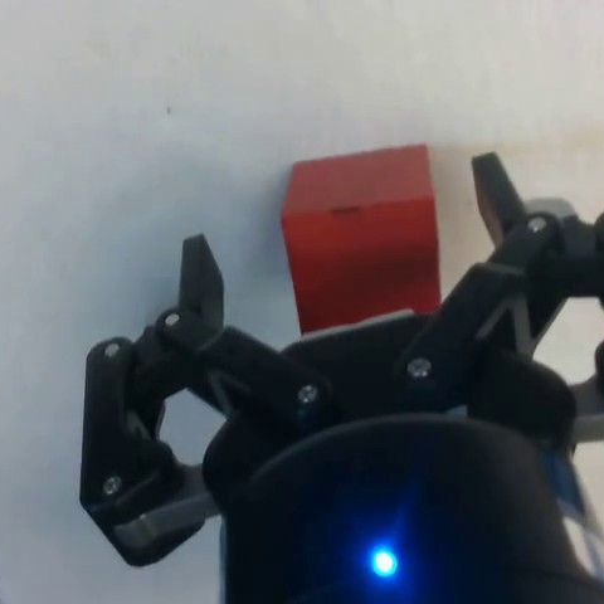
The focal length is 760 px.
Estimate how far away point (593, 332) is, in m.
0.307
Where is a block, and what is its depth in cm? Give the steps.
Position in the image: (363, 233)
Endpoints: (286, 250), (436, 225)
Size in pixels = sqrt((436 - 286)^2 + (250 - 225)^2) = 152 px
Physical size: about 4.8 cm
Depth = focal length * physical size / size in pixels = 760 * 4.8 / 152 = 24.0 cm
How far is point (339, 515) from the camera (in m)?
0.111
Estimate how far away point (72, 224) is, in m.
0.318
